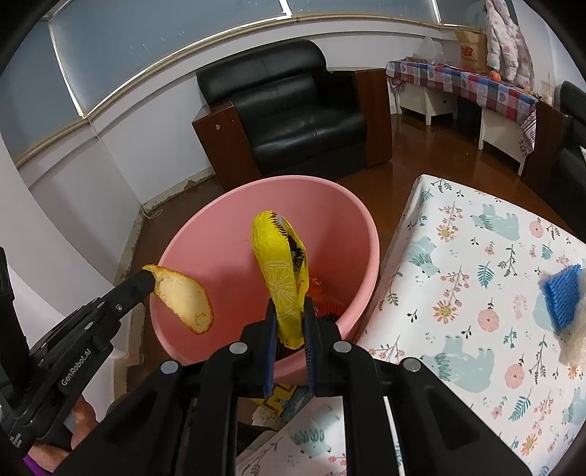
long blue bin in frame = No
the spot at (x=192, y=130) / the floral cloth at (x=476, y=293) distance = 169.4cm
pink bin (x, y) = (x=226, y=234)
